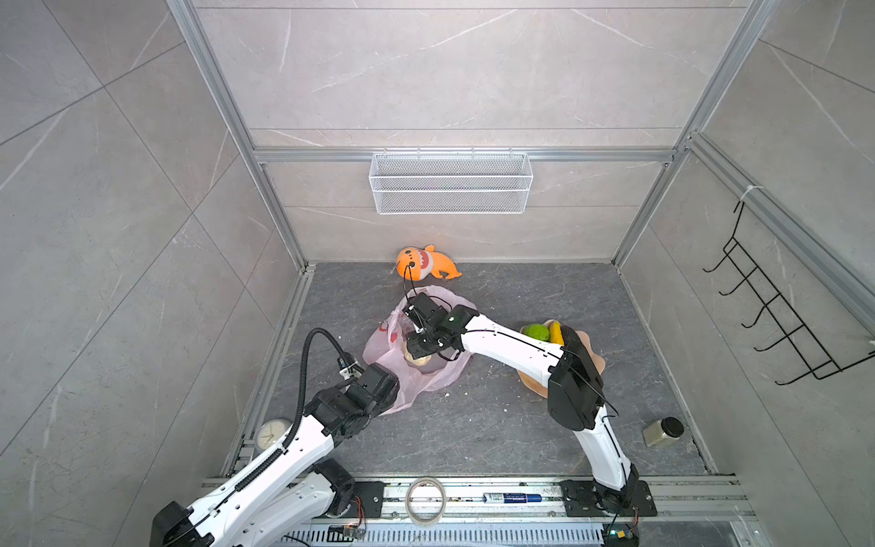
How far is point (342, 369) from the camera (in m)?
0.71
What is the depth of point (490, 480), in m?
0.78
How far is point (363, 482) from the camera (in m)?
0.77
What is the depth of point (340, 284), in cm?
117.0
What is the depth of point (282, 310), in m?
1.16
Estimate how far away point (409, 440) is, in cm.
83.8
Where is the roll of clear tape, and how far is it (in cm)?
(424, 479), 76.1 cm
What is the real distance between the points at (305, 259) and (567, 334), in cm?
95.8
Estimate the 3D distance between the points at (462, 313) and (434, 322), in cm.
6.7
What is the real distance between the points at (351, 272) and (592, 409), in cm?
92.1
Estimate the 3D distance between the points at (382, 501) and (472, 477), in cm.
21.6
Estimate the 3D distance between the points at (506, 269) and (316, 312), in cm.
67.6
